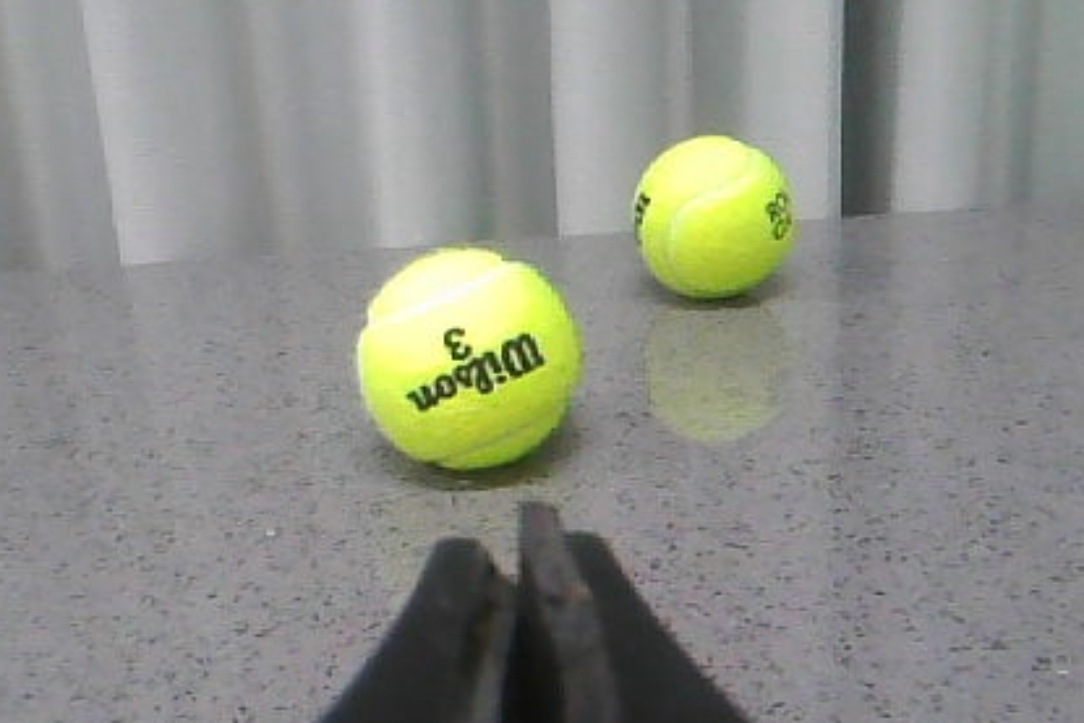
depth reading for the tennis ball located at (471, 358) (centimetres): 36.4
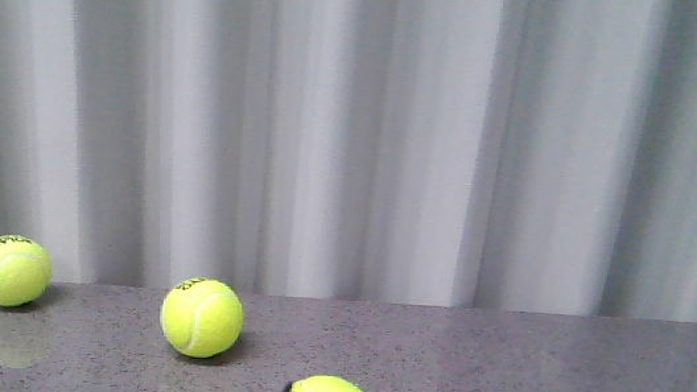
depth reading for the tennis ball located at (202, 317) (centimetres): 51.3
